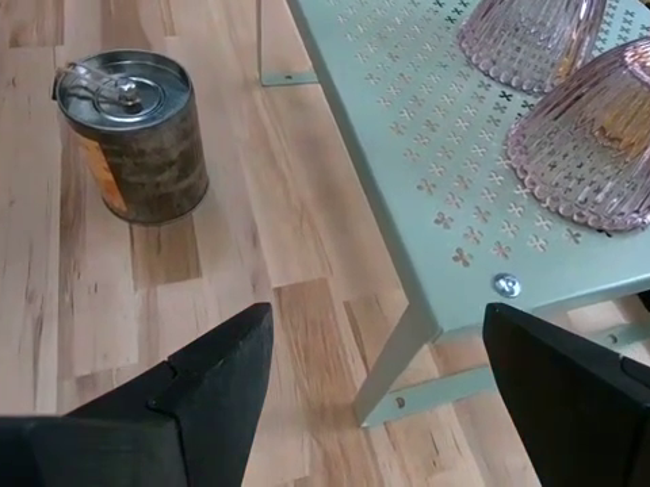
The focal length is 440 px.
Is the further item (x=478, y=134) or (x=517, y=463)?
(x=517, y=463)

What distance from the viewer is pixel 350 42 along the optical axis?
20.9 centimetres

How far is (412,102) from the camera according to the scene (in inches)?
7.55

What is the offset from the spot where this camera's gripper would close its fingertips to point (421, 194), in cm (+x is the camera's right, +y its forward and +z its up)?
(2.0, 5.2, 3.7)

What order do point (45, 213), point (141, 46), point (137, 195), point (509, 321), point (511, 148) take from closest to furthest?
point (509, 321) < point (511, 148) < point (137, 195) < point (45, 213) < point (141, 46)

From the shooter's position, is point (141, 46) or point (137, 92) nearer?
point (137, 92)

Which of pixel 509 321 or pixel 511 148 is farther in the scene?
pixel 511 148

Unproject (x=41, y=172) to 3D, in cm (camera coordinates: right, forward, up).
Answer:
(-20.9, 33.2, 5.2)

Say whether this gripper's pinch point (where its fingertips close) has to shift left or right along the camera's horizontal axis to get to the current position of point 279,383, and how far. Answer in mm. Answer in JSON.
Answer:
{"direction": "left", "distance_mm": 43}

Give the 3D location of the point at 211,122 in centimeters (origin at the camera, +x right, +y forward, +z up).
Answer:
(-9.6, 38.0, 10.4)

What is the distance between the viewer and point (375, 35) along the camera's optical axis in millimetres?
215

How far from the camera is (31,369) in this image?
0.26 metres

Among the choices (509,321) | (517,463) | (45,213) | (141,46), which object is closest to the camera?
(509,321)

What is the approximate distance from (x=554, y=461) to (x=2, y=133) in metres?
0.42

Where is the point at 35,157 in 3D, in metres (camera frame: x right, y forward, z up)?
(-0.217, 0.339, 0.065)

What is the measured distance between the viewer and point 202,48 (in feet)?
1.42

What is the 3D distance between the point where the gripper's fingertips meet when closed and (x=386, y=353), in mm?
82

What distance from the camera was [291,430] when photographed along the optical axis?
0.25 metres

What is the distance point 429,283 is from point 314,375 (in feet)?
0.51

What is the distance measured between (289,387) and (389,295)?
94 millimetres

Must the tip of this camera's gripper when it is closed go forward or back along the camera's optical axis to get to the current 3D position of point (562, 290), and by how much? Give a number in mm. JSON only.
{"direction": "forward", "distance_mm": 36}

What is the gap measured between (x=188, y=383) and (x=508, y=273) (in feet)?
0.38

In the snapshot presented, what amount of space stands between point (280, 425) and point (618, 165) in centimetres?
21.2

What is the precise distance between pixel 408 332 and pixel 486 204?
5.6cm

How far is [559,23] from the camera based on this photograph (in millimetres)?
179

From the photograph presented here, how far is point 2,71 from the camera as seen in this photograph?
384 mm

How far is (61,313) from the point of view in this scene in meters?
0.28
